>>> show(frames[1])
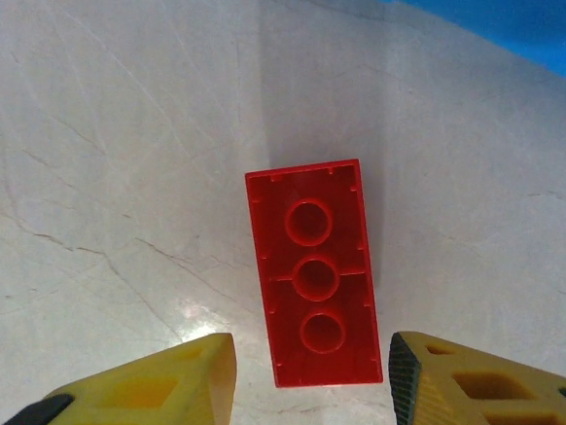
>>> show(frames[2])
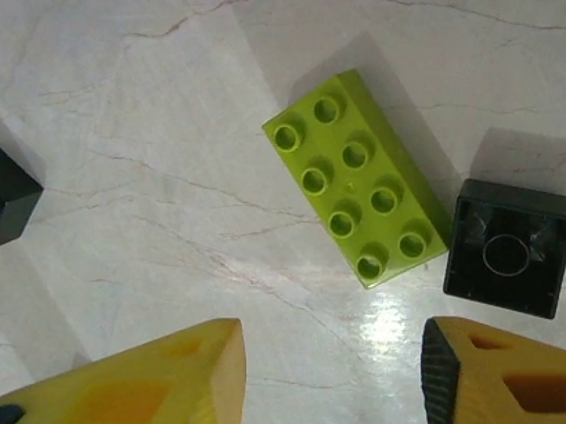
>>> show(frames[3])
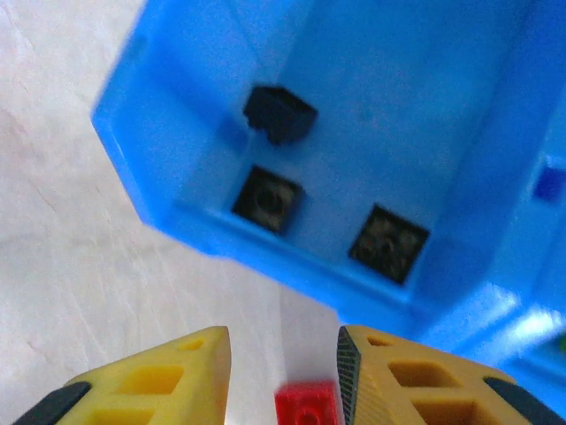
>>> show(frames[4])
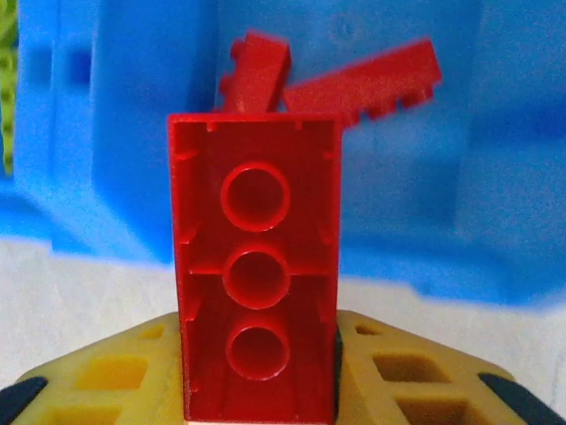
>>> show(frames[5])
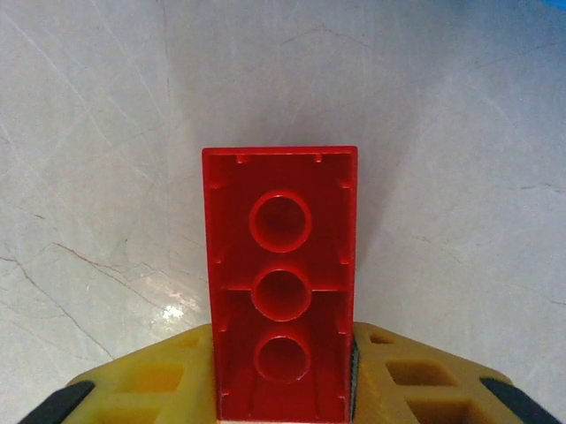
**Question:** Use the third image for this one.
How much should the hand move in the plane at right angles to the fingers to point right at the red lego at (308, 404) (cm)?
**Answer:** Approximately 1.4 centimeters to the right and 9.9 centimeters down.

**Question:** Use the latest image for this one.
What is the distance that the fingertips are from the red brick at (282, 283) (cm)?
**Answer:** I'd put it at 2.5 centimeters.

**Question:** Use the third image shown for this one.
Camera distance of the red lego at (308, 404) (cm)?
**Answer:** The camera is 18.3 centimeters from the red lego at (308, 404).

